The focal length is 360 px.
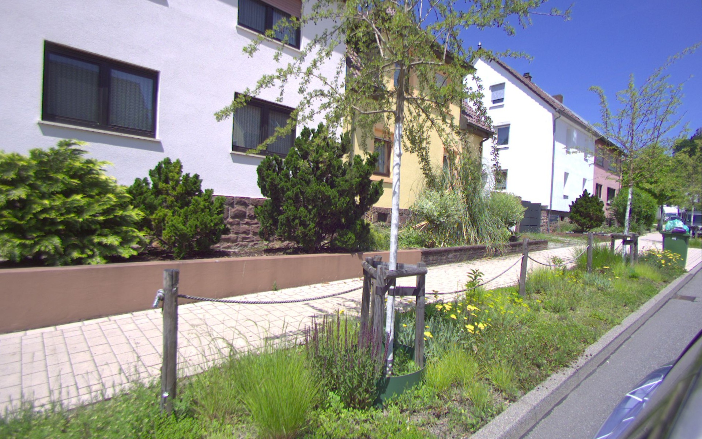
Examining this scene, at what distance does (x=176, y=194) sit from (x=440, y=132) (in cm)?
431

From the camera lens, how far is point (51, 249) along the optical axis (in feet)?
13.7

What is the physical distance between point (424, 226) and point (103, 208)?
877 centimetres

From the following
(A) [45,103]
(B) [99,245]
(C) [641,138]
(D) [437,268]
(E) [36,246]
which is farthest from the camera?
(C) [641,138]

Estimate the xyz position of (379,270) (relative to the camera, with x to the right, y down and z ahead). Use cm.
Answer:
(67, 107, 738)

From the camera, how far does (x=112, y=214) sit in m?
4.95

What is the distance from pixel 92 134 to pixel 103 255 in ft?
9.54

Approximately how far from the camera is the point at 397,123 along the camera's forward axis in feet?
10.0

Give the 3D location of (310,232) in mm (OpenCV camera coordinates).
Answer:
(-683, 324, 6990)

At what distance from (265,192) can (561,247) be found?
12.0m

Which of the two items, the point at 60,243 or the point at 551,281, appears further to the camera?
the point at 551,281

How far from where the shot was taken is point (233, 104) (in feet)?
9.50

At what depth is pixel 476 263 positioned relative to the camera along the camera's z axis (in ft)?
30.2

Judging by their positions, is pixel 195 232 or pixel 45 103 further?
pixel 45 103

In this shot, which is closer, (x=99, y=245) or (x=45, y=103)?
(x=99, y=245)

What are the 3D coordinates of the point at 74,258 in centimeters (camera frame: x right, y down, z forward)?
(-341, 52, 455)

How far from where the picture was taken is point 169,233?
5.39m

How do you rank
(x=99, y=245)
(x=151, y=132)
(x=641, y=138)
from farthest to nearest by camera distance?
(x=641, y=138) → (x=151, y=132) → (x=99, y=245)

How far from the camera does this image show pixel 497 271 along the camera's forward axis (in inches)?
328

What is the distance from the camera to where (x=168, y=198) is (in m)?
5.70

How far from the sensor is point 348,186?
256 inches

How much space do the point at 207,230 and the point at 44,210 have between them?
201 centimetres

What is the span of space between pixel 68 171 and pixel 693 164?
83.1ft
